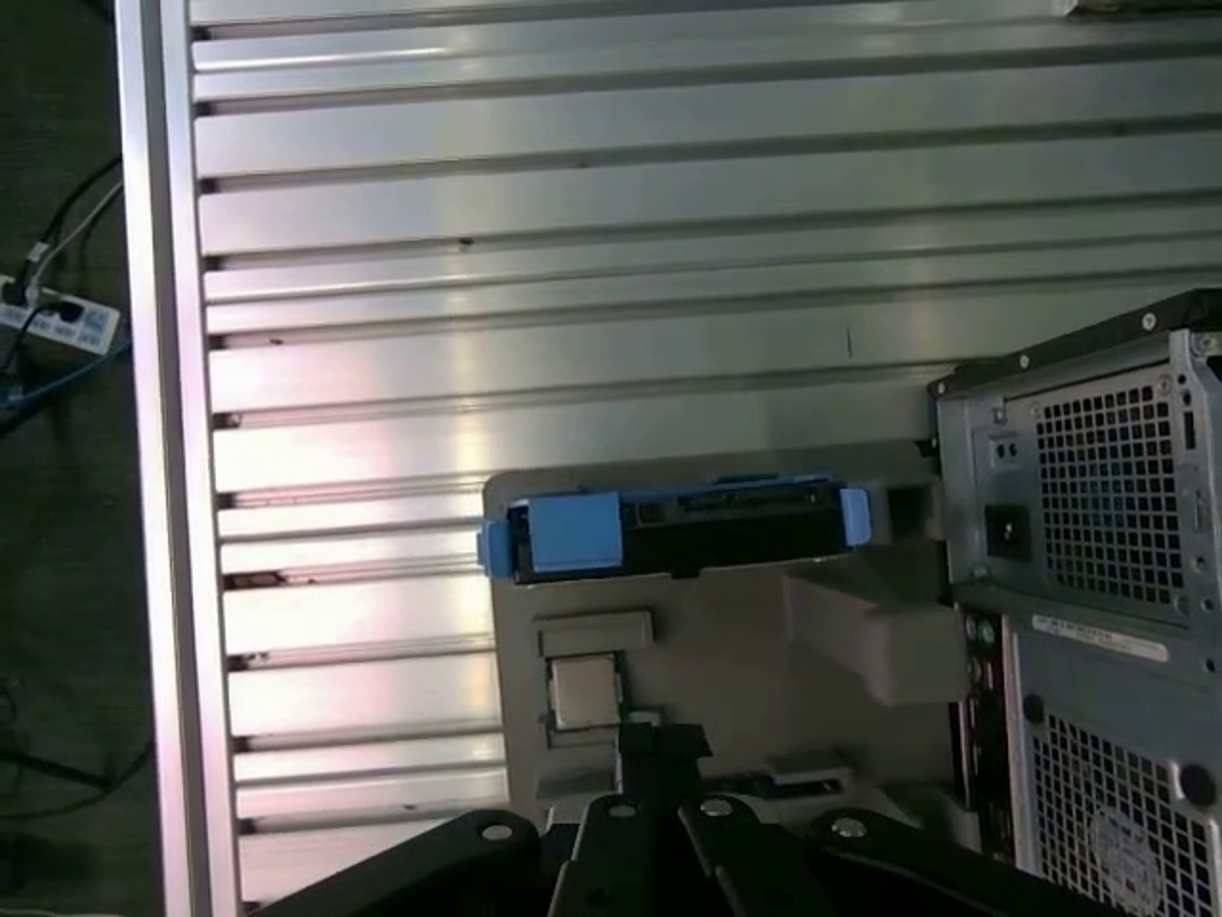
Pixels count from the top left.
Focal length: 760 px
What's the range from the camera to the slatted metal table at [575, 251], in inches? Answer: 15.1 inches or so.
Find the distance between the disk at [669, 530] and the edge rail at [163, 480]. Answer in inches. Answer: roughly 11.1 inches
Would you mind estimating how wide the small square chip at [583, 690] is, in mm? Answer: I'd put it at 32 millimeters.
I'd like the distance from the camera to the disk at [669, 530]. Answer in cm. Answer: Looks like 22.2 centimeters.
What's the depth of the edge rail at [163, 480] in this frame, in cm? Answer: Depth: 37.2 centimeters.
